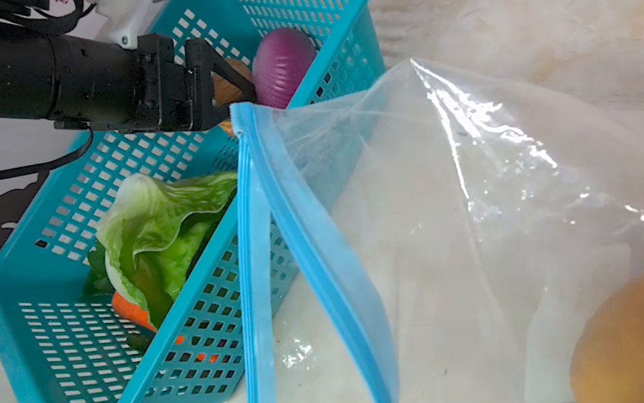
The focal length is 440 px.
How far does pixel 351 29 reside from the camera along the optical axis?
0.282 meters

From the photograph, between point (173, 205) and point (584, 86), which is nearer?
point (584, 86)

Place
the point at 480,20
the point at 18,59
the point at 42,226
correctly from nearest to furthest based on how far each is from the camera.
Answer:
the point at 18,59, the point at 480,20, the point at 42,226

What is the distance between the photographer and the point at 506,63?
1.045ft

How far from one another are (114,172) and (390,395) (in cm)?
44.0

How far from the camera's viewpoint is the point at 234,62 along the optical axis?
1.508 ft

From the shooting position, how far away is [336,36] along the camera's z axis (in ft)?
0.923

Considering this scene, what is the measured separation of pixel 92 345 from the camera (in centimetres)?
38.7

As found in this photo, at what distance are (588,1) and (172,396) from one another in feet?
1.251

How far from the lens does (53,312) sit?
42.1cm

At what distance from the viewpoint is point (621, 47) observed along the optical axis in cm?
26.6

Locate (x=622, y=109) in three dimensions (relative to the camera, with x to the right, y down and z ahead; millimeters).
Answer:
(190, -55, 252)

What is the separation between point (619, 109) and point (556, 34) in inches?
3.11

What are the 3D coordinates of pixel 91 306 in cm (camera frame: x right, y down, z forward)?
(-20.2, 8.8, 44.6)

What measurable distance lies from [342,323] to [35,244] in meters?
0.433

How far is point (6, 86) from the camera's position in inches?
11.67

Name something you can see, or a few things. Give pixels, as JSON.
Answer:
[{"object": "zipper", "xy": [321, 251]}]

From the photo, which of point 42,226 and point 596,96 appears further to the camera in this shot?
point 42,226
